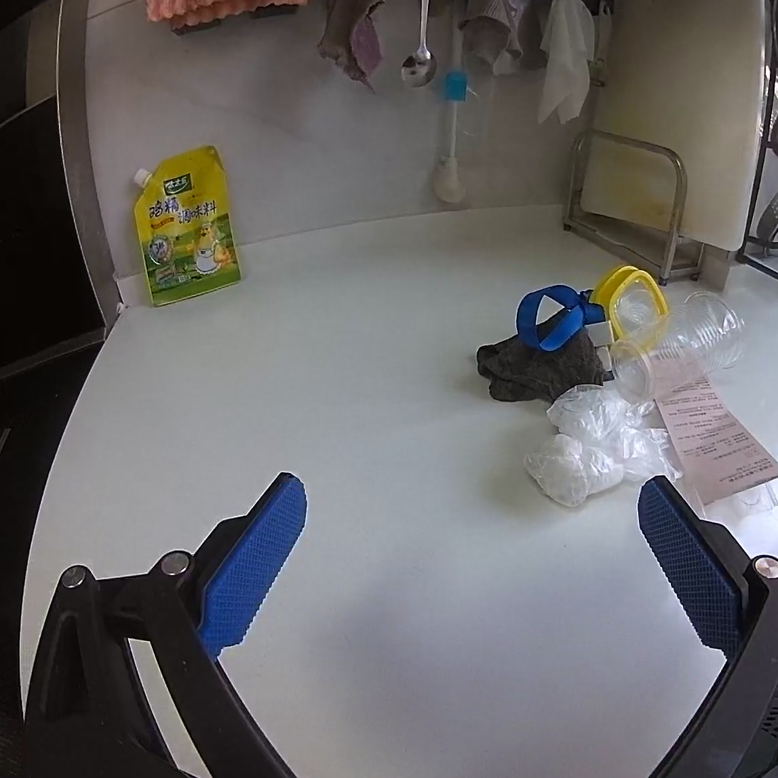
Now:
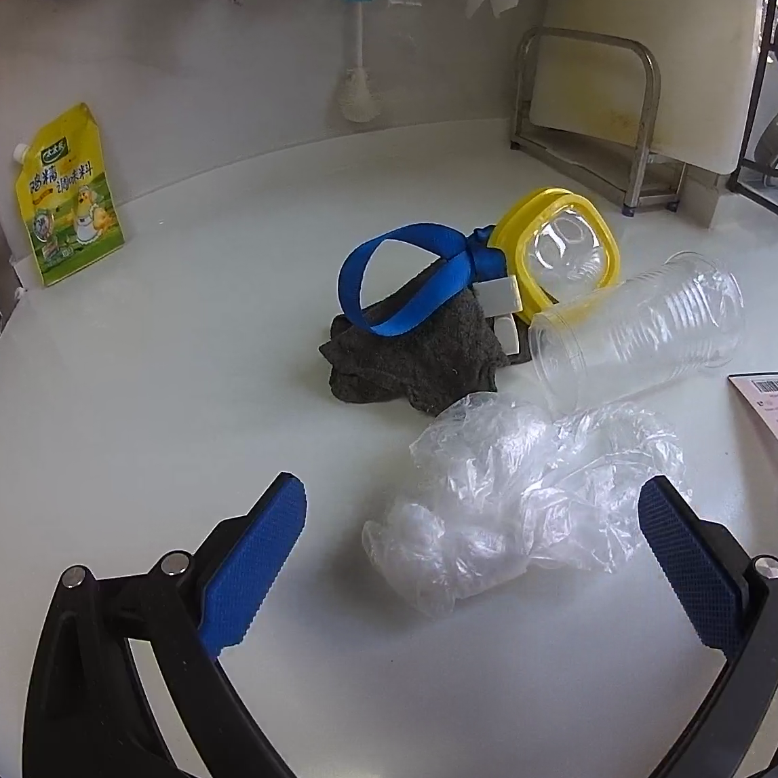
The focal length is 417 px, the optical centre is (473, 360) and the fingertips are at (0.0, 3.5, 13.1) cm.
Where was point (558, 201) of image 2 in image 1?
[631, 275]
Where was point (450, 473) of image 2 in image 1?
[580, 418]
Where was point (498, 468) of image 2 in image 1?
[605, 417]
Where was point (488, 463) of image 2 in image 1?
[599, 414]
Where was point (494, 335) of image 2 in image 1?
[599, 357]
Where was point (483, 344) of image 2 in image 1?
[595, 361]
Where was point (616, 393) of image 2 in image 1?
[666, 388]
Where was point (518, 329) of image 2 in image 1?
[607, 356]
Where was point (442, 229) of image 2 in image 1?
[568, 289]
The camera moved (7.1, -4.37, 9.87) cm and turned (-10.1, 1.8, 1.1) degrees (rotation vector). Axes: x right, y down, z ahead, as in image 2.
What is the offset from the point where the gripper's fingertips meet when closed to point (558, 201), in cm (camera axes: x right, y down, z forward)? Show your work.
Same point in image 1: (631, 275)
Lens distortion: too large to triangulate
Depth by eye ≈ 19.4 cm
Right of the camera ≈ 4.2 cm
Down from the camera ≈ -8.0 cm
From the fingertips = (right, down, depth) - fingertips = (4.2, -8.0, 19.4) - (0.0, 3.5, 13.1) = (4.2, -11.5, 6.3) cm
Is that point where the fingertips would close? no
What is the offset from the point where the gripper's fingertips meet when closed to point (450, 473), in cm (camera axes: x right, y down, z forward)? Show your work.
Same point in image 1: (580, 418)
Lens distortion: small
Corrected for the turn = (580, 418) rotated by (10.1, -1.8, -1.1) degrees = (566, 342)
Shift in y = 342 - 473 = -131 px
Pixels from centre = 342 - 360 = -18 px
Depth = (focal length * move down - pixels from centre * move ahead) / shift = (417 * (-4.37) - (-18) * 9.87) / (-131) = (-1822.29 - (-177.66)) / (-131) = -1644.63 / (-131) = 12.6 cm
Right of the camera = (x - centre x) * depth / focal length = (450 - 473) * 12.6 / 417 = -0.7 cm
Down from the camera = (y - centre y) * depth / focal length = (473 - 360) * 12.6 / 417 = 3.4 cm
From the fingertips = (right, down, depth) - fingertips = (-0.7, 3.4, 12.6) - (0.0, 3.5, 13.1) = (-0.7, -0.1, -0.5) cm
Is that point where the fingertips would close? yes
